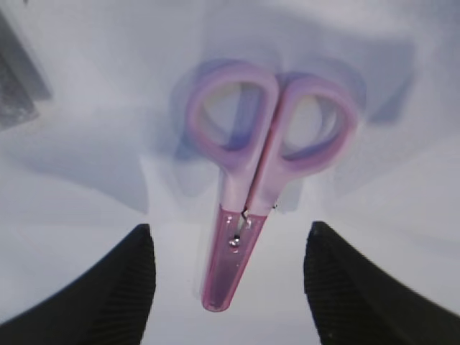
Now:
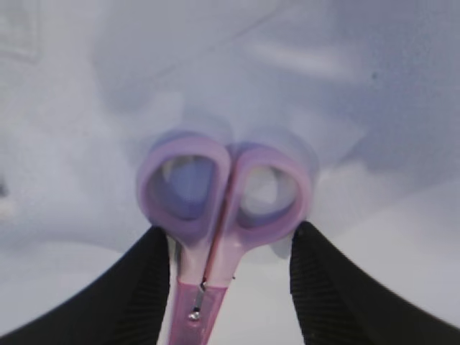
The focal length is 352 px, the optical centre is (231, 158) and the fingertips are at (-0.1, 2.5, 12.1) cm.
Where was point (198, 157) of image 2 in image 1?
[247, 87]
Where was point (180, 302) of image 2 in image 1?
[221, 229]
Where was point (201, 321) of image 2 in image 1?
[240, 248]
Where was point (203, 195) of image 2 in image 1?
[247, 125]
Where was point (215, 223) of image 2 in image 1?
[260, 151]
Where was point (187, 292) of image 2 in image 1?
[229, 219]
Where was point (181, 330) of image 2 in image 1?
[222, 256]
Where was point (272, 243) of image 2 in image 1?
[314, 175]
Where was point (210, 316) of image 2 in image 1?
[249, 244]
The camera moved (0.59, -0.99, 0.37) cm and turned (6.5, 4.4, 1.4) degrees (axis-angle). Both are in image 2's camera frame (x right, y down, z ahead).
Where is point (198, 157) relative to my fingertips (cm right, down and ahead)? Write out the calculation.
Match in image 1: (247, 87)
Lens distortion: small
Corrected for the turn = (247, 87) rotated by (-6.5, -4.4, -1.4) degrees = (219, 128)
Disparity in y = 128 - 157 = -29 px
Pixels from centre = 128 - 158 = -30 px
Depth = (focal length * move down - pixels from centre * move ahead) / disparity = (352 * (-0.99) - (-30) * 0.37) / (-29) = (-348.48 - (-11.1)) / (-29) = -337.38 / (-29) = 11.6 cm
Right of the camera = (x - centre x) * depth / focal length = (198 - 231) * 11.6 / 352 = -1.1 cm
Down from the camera = (y - centre y) * depth / focal length = (157 - 158) * 11.6 / 352 = 0.0 cm
Offset = (right, down, depth) - fingertips = (-1.1, 0.0, 11.6) - (-0.1, 2.5, 12.1) = (-1.0, -2.5, -0.5) cm
Between the fingers? no
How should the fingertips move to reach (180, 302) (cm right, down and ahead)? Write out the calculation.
Match in image 1: (221, 229)
Lens distortion: small
Corrected for the turn = (221, 229) rotated by (-6.5, -4.4, -1.4) degrees = (195, 273)
Disparity in y = 273 - 302 = -29 px
Pixels from centre = 273 - 158 = 115 px
Depth = (focal length * move down - pixels from centre * move ahead) / disparity = (352 * (-0.99) - 115 * 0.37) / (-29) = (-348.48 - 42.55) / (-29) = -391.03 / (-29) = 13.5 cm
Right of the camera = (x - centre x) * depth / focal length = (180 - 231) * 13.5 / 352 = -2.0 cm
Down from the camera = (y - centre y) * depth / focal length = (302 - 158) * 13.5 / 352 = 5.5 cm
Offset = (right, down, depth) - fingertips = (-2.0, 5.5, 13.5) - (-0.1, 2.5, 12.1) = (-1.9, 3.0, 1.4) cm
Between the fingers? no
